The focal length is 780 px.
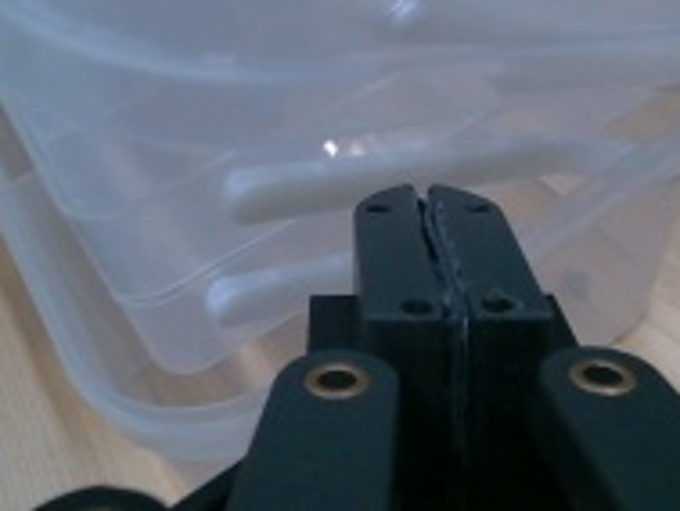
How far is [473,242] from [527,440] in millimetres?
26

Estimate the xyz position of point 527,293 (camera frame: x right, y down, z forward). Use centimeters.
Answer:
(2.0, 0.4, 8.4)

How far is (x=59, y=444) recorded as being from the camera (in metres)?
0.274

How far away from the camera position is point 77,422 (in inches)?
10.95

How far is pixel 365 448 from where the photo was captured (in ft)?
0.206

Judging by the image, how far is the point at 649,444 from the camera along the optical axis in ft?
0.203

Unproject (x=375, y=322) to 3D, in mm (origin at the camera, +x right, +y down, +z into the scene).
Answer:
(4, 7, 81)

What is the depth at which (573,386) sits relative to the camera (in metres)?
0.070

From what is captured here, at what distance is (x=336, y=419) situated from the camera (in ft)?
0.219

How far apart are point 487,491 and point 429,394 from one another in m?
0.012

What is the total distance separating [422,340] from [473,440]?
0.012 m

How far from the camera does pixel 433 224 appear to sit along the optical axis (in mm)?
106

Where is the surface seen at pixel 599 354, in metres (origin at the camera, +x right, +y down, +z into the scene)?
(0.025, 0.009, 0.075)

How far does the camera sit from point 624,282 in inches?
9.79

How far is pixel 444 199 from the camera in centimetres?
11.4
